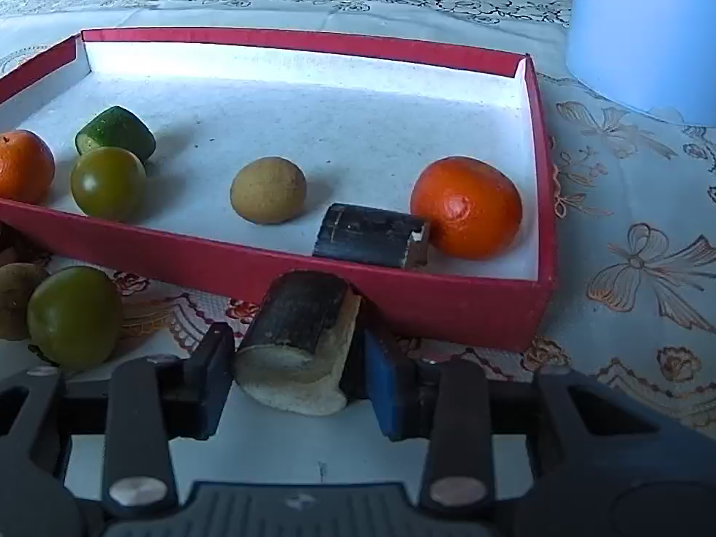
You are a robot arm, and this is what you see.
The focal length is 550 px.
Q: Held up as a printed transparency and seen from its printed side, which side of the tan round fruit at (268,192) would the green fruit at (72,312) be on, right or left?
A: left
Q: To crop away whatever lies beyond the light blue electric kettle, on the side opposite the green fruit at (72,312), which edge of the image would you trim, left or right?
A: right
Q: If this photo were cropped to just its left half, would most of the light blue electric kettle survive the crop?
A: no
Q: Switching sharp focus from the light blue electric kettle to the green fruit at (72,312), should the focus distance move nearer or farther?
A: nearer
